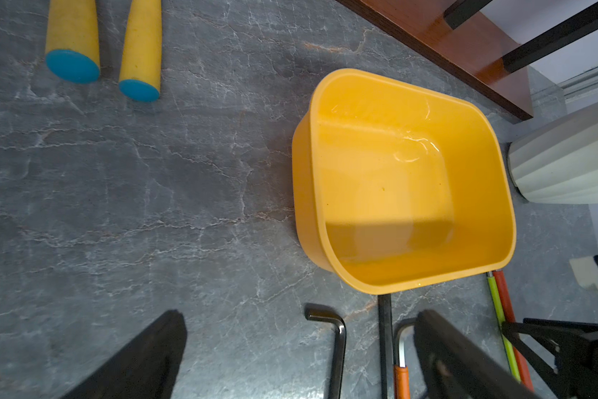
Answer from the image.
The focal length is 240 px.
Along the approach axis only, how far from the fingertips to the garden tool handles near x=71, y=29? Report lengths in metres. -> Approx. 0.108 metres.
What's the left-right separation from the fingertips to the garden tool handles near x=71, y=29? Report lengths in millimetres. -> Should be 135 millimetres to the left.
